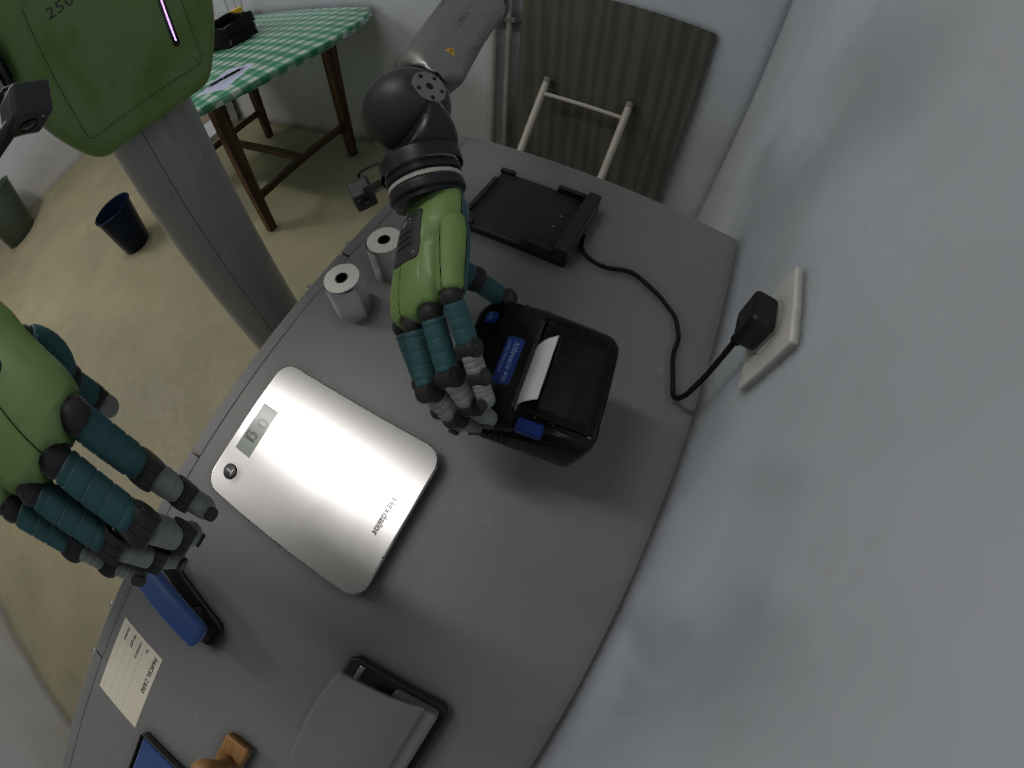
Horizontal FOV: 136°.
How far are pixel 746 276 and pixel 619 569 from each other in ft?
1.237

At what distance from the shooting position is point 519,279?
0.529 m

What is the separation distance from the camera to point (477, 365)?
0.279 meters

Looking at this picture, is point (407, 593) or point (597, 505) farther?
point (597, 505)

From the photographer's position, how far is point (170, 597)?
296mm

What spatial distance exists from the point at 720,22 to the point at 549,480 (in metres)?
1.327

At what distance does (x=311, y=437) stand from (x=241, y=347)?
49.23 inches

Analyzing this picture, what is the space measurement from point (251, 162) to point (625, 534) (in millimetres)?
2520

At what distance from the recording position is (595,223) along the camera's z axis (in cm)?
58.1

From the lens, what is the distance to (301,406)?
425 mm

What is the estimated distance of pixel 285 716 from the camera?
0.300 meters

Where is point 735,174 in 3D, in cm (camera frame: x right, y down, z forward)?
(54.3, -50.9, 86.7)

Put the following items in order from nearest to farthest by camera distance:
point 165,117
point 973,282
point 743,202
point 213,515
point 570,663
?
point 973,282 → point 213,515 → point 570,663 → point 165,117 → point 743,202

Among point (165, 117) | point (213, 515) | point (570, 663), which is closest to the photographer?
point (213, 515)

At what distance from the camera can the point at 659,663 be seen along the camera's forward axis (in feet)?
0.756

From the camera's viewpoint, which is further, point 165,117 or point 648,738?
point 165,117

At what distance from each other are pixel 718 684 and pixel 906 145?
32.6 centimetres

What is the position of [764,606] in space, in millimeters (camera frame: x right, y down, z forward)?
(121, 107, 164)

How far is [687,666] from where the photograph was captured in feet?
0.645

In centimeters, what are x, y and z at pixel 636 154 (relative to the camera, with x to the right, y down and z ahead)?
(44.5, -82.1, 135.1)

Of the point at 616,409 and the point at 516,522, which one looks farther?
the point at 616,409

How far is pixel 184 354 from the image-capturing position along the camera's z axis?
4.410 ft

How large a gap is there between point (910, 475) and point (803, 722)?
98 millimetres
